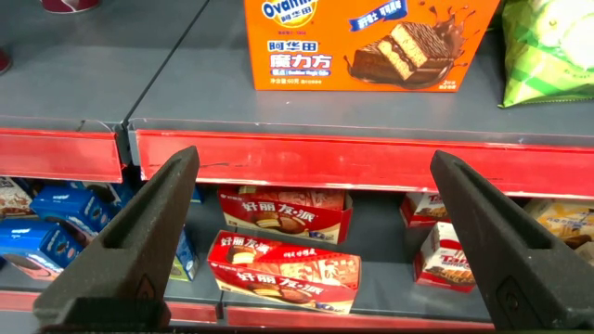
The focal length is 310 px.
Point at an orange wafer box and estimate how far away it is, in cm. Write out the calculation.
Location: (367, 42)
Opposite edges: (249, 46), (477, 46)
Size in pixels = 477 - 249 = 228 px
Real size: about 17.8 cm
Distance from the camera = focal length * real size / size in pixels = 310 * 17.8 / 228 = 24.2 cm
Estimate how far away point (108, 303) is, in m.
0.06
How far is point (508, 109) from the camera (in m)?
0.25
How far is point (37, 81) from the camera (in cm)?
28.1
